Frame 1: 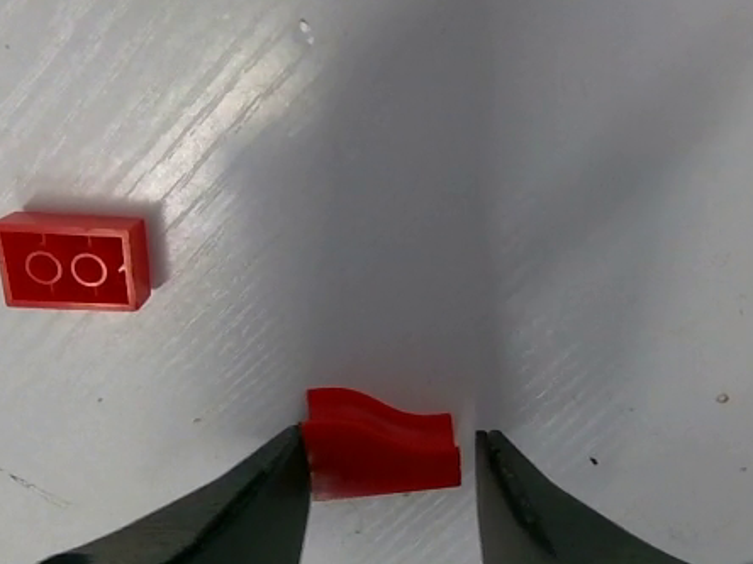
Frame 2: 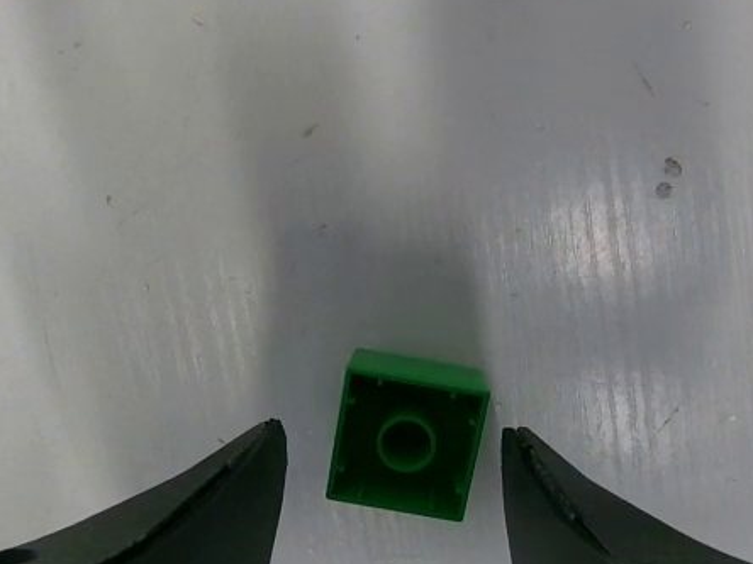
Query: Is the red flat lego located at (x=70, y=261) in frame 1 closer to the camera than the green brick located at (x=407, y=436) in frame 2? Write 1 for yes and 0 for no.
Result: 1
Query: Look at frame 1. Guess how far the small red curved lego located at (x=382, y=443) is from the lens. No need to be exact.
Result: 0.14 meters
